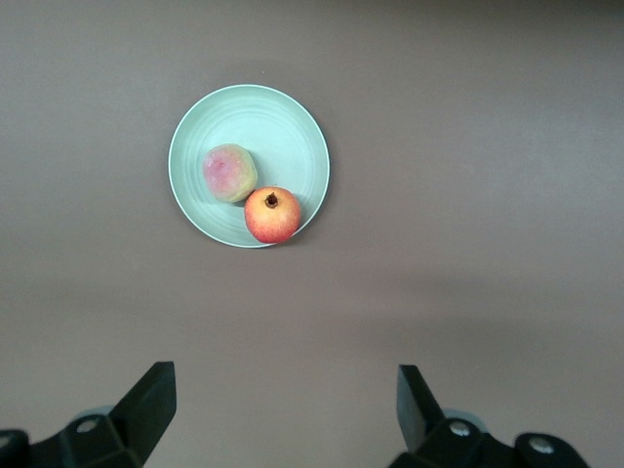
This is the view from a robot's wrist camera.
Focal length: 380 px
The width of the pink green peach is 0.067 m.
